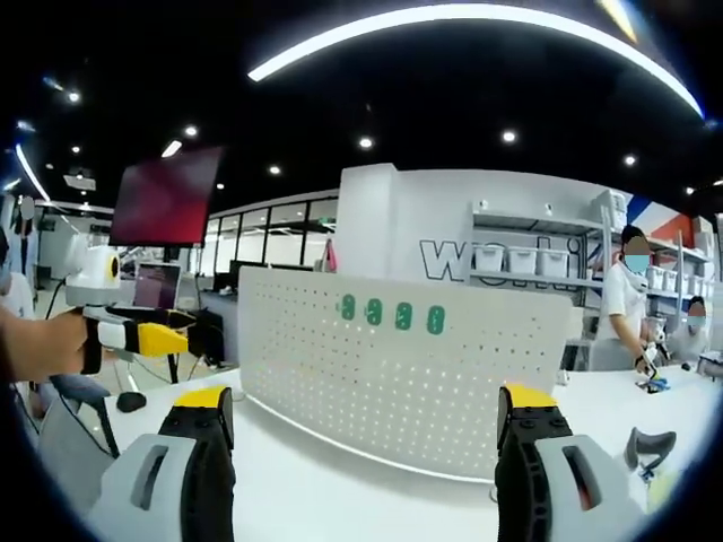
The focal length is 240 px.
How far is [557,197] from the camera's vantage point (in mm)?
2062

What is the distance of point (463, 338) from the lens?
0.334m

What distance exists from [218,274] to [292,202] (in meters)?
2.303

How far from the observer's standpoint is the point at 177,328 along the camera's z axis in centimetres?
20.6

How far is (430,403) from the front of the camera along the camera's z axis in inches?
13.84

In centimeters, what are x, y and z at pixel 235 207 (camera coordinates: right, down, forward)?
(-314.3, -175.9, 500.8)

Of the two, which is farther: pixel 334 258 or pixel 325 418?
pixel 334 258

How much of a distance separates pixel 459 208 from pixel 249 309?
2674 mm

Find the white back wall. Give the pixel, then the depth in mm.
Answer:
(452, 243), 2645 mm

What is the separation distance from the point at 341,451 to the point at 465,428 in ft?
0.864

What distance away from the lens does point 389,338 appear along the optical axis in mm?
388

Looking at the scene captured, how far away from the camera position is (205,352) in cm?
217.9

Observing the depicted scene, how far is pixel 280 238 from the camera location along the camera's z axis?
4.475m

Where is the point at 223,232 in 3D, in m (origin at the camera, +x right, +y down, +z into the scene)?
(-3.685, -1.236, 5.343)

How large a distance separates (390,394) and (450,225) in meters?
2.616

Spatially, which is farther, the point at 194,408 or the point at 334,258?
the point at 334,258

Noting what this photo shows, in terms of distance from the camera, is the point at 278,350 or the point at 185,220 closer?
the point at 278,350

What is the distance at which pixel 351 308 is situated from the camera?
420 millimetres
